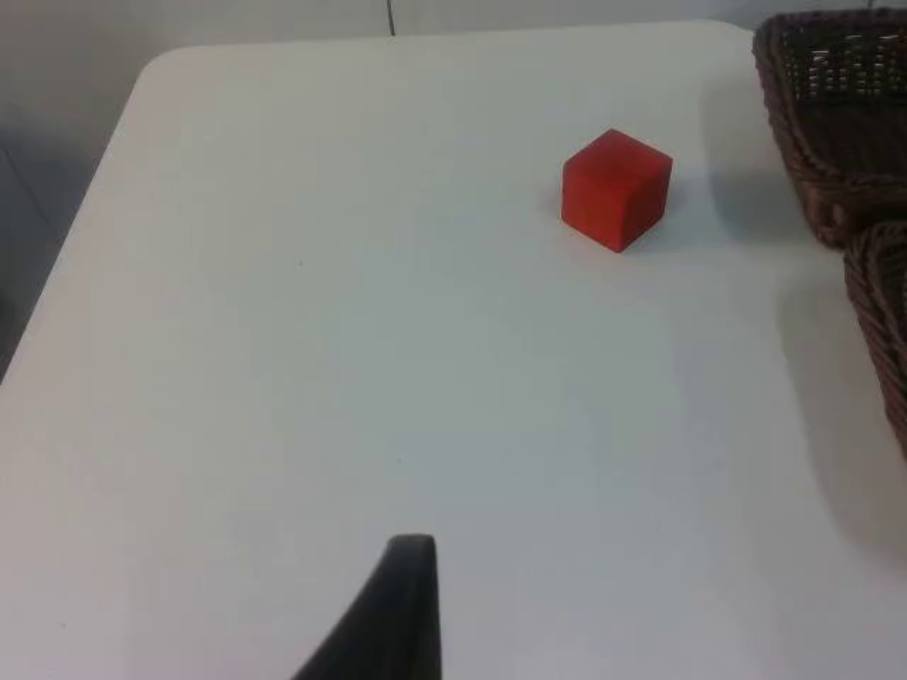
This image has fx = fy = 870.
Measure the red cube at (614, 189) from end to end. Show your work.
Physical size ≈ 7.4 cm
Edge pixels: (564, 165), (662, 213)
Size in the image = sqrt((662 - 564)^2 + (213 - 165)^2) = 109 px
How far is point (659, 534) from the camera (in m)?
0.432
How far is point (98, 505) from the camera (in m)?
0.463
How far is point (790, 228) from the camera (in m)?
0.566
